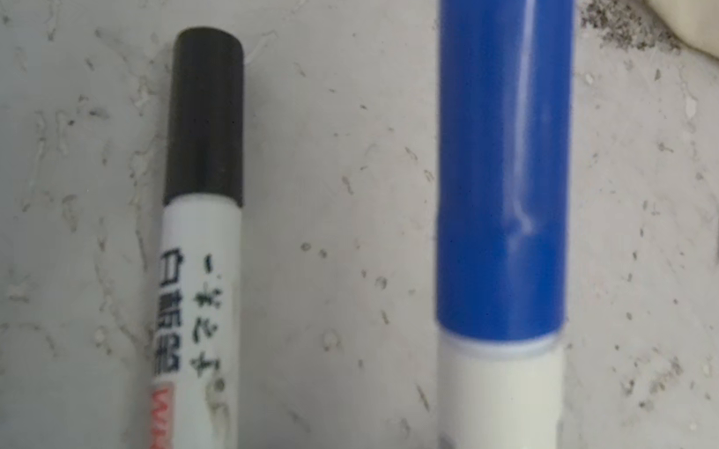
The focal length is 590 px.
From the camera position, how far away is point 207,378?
0.111 meters

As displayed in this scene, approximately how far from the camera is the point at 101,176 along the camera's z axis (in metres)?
0.136

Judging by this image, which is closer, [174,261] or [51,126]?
[174,261]

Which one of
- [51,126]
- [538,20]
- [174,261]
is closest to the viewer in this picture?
[538,20]

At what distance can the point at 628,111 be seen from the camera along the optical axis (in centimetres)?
13.3

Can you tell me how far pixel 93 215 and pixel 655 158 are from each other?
0.395ft

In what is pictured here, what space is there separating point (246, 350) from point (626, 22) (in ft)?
0.376

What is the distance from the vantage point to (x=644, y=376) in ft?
0.378

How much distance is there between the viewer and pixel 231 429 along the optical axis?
0.112 meters

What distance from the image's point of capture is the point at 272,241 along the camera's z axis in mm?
130

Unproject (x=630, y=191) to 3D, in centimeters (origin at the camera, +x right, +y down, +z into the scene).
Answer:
(6.2, -0.7, 12.7)

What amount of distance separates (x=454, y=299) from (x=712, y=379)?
0.090 meters

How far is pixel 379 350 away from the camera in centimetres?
12.2

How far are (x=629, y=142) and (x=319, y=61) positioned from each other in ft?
0.245

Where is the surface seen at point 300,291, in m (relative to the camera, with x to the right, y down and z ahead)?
(-0.010, 0.012, 0.127)

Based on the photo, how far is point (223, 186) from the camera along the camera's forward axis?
12.2 centimetres

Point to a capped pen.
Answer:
[500,386]
